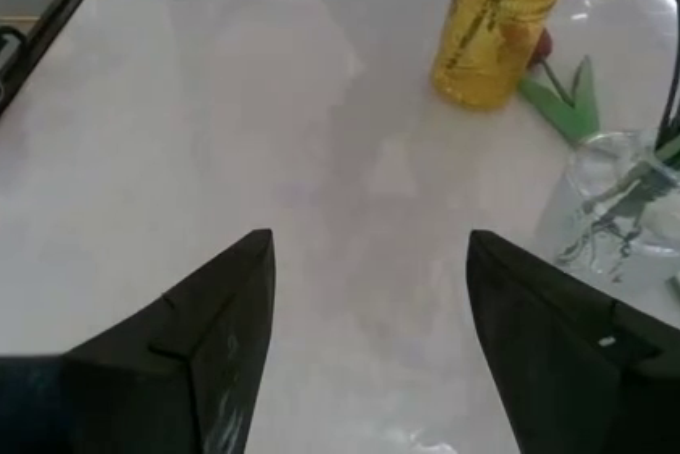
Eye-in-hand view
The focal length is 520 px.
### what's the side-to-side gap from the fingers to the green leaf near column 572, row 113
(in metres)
0.161 m to the right.

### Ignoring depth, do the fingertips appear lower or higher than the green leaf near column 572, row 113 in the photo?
Lower.

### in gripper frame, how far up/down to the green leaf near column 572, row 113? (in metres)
0.036 m down.

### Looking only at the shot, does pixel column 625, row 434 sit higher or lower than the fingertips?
Lower.

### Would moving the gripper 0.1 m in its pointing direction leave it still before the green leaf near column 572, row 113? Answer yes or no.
Yes.

